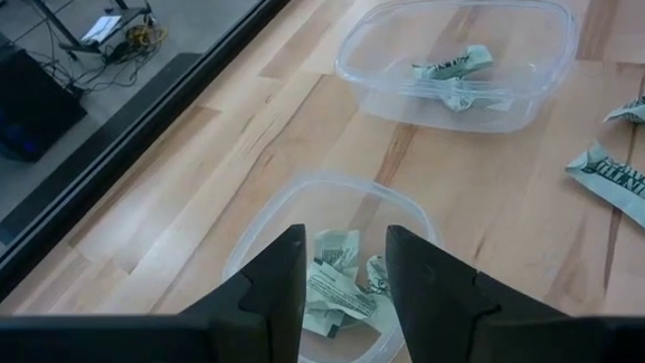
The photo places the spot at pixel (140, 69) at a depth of 2.425 m.
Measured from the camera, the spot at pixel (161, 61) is 2.401 m away.
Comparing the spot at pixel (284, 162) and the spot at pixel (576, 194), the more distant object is the spot at pixel (284, 162).
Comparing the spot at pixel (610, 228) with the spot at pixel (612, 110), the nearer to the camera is the spot at pixel (610, 228).
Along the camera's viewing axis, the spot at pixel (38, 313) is 0.260 m out.
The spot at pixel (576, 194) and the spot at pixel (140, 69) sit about 2.734 m from each other.
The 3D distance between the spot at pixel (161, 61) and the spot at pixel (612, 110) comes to 2.632 m.
